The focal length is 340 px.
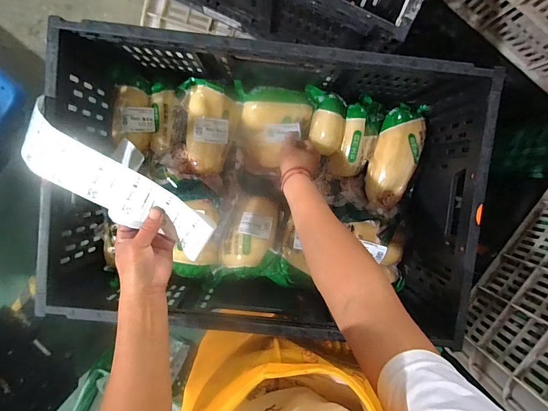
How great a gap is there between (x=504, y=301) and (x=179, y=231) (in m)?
0.59

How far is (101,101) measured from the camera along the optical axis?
56.6 centimetres

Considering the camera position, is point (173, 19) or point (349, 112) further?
point (173, 19)

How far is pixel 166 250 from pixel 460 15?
2.228 feet

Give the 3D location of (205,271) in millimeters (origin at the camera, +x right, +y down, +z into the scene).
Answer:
(-124, 119, 612)

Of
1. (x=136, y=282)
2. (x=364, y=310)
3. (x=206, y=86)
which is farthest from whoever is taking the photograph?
(x=206, y=86)

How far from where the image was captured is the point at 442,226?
21.02 inches

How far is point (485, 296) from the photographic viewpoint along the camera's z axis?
662 mm

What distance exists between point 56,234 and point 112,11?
104.8cm

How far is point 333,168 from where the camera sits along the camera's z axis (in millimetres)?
604

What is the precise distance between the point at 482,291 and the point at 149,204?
65.0 centimetres

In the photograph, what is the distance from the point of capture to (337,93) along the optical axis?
22.51 inches

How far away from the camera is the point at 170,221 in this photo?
1.393 feet

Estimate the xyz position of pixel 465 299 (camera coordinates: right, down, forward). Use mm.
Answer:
(265, 131, 469)

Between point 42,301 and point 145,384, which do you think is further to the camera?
point 42,301

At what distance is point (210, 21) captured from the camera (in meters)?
0.64

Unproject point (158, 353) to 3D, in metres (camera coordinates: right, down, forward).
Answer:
(-0.133, 0.169, 0.389)

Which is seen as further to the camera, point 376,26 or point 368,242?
point 368,242

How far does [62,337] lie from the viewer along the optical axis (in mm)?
1231

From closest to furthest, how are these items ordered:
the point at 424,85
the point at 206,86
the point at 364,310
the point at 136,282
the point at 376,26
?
1. the point at 364,310
2. the point at 136,282
3. the point at 376,26
4. the point at 424,85
5. the point at 206,86

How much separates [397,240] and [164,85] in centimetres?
49.4

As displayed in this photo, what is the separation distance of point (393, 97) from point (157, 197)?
422 millimetres

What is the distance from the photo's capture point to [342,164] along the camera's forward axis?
59.6 centimetres
